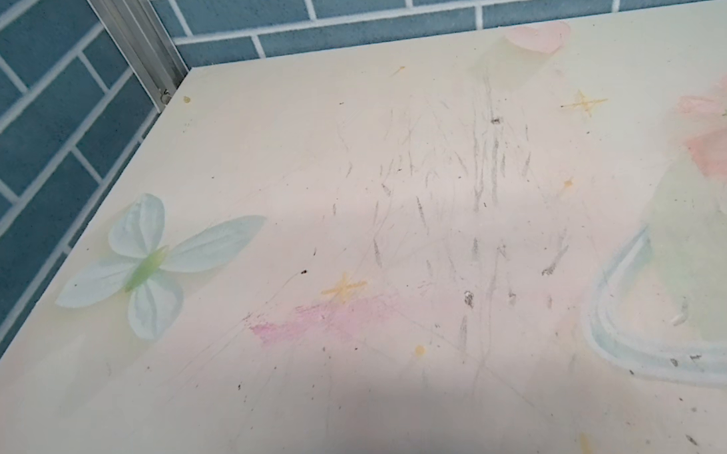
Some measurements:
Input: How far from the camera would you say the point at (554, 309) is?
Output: around 20.0 centimeters
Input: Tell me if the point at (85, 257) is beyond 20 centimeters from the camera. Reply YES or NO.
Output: YES
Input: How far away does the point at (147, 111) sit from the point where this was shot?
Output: around 48.8 centimeters
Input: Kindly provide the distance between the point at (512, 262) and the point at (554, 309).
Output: around 3.3 centimeters
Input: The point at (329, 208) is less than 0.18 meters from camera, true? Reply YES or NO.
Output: NO
